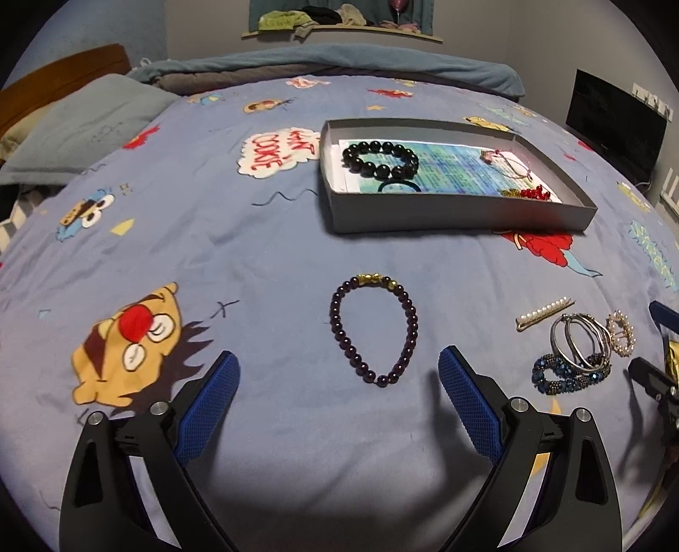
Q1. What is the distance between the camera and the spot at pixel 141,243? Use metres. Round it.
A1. 0.19 m

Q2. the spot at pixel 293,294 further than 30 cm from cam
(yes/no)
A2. no

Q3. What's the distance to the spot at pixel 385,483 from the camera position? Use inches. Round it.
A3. 3 in

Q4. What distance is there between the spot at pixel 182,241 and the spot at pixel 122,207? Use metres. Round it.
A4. 0.15 m

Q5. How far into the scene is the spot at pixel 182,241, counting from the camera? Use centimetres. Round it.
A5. 19 cm

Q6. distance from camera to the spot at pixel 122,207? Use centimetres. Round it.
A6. 22 cm

